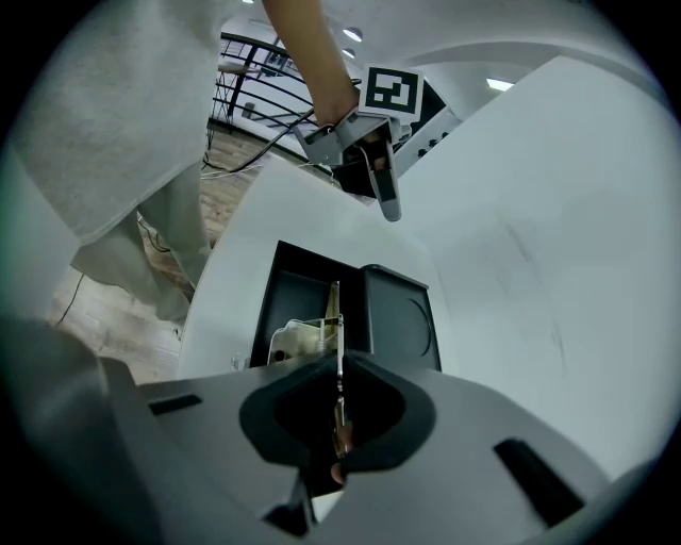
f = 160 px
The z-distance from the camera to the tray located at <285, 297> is 7.7 inches.
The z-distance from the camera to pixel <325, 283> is 9.2 inches.
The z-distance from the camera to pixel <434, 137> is 117.4 inches.
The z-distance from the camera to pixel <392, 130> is 5.3 inches.
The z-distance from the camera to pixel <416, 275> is 17.2 inches.
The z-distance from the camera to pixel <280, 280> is 7.9 inches.
